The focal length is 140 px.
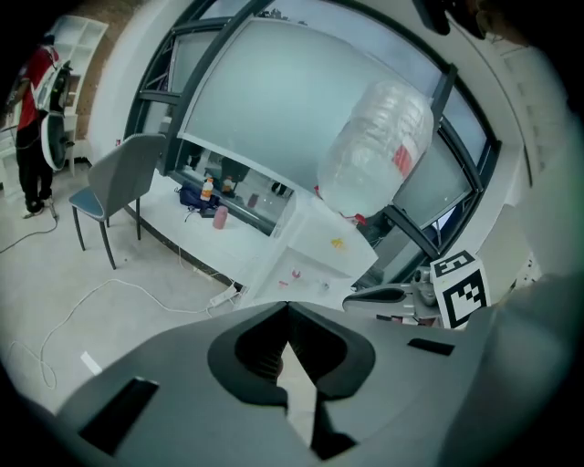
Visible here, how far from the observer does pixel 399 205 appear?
108.3 cm

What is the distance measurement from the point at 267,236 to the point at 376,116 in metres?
0.931

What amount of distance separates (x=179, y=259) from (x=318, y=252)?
1.059m

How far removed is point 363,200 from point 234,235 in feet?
2.486

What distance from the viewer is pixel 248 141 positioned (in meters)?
0.860

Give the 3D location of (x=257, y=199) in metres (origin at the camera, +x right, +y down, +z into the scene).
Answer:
(-0.274, -0.293, 1.146)

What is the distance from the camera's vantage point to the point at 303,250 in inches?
14.25

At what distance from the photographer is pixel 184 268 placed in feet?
2.788

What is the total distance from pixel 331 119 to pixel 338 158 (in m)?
0.702

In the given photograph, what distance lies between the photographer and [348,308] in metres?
0.175

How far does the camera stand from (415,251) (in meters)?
1.221

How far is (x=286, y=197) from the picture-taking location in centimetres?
109.5

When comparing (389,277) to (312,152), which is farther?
(389,277)

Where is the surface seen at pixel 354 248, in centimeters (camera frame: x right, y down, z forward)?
(17.6, 4.1, 35.5)

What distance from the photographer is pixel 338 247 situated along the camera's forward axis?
1.159ft

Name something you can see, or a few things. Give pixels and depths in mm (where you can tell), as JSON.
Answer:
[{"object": "dispenser", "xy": [319, 252], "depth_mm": 362}, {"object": "grey chair", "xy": [113, 187]}]

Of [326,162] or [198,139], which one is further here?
[198,139]

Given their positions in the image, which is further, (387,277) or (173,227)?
(387,277)
